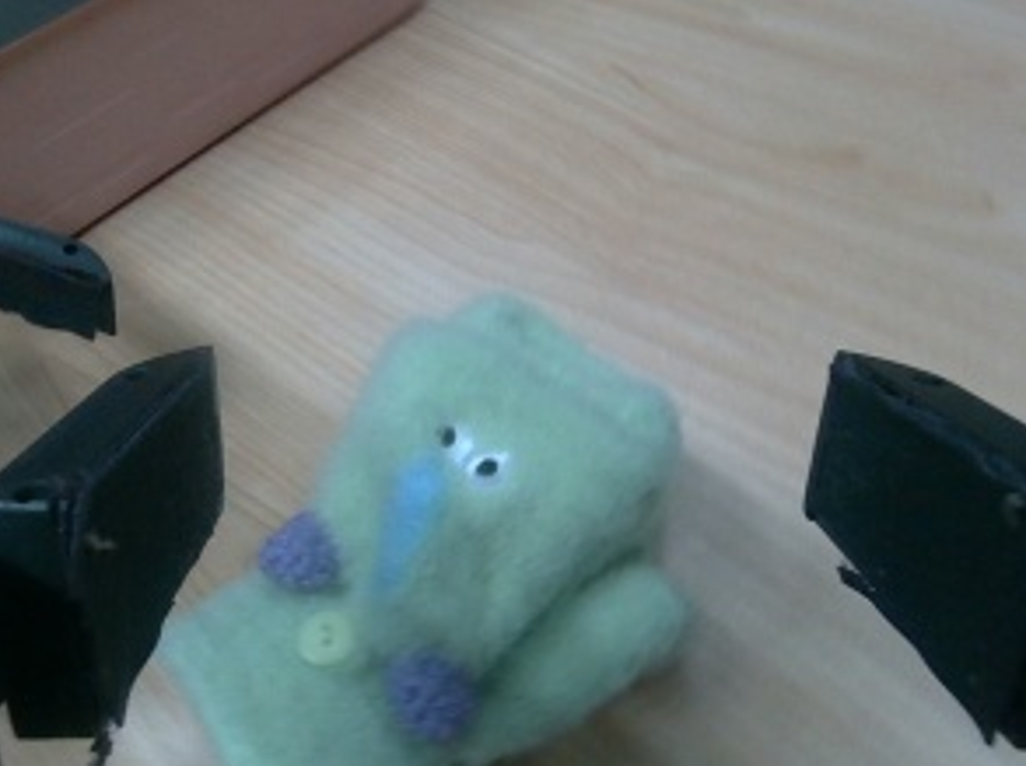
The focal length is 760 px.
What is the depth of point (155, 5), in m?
0.249
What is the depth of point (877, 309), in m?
0.215
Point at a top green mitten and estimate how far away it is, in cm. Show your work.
Position in the image: (470, 554)
Edges: (316, 487), (599, 704)
Apparent size = √((599 − 316)² + (704 − 487)²) = 357 px
Physical size ≈ 7.1 cm
Depth = focal length × physical size / apparent size = 760 × 7.1 / 357 = 15.1 cm
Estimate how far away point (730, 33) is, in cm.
30.3
